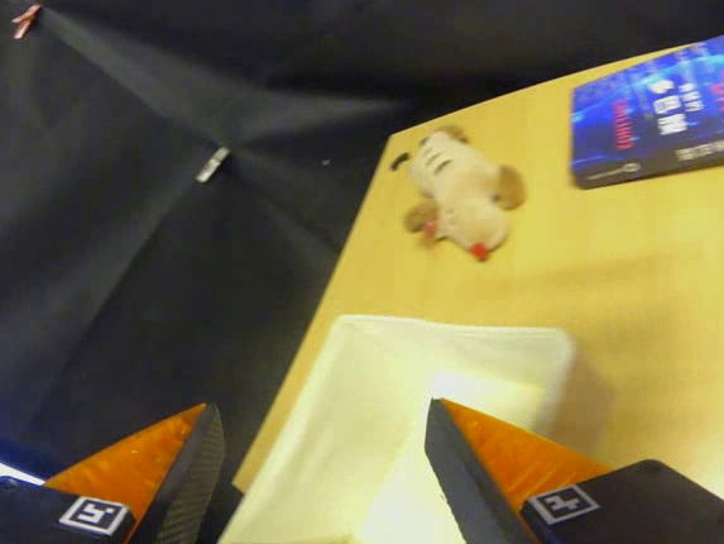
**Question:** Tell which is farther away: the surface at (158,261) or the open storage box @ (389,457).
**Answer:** The surface at (158,261)

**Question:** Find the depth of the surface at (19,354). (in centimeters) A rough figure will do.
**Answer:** 64 centimeters

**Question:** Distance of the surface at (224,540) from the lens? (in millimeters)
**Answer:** 261 millimeters

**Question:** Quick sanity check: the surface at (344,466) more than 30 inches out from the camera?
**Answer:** No

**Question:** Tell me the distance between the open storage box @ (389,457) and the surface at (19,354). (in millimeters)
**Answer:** 784 millimeters

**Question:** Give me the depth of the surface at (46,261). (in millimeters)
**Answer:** 707 millimeters

